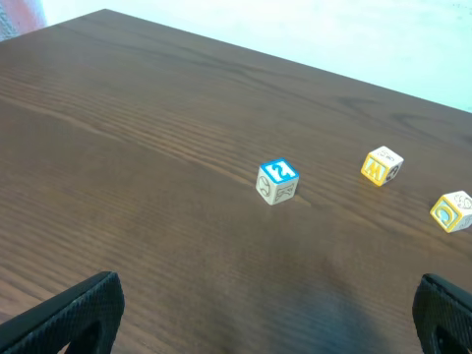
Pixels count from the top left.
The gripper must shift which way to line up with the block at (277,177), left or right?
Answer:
Right.
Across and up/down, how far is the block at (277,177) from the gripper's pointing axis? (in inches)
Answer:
Right 0.4 in and down 2.4 in.
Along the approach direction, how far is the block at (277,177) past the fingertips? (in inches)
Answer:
Approximately 7.9 in.
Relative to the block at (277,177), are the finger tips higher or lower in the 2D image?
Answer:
Lower.
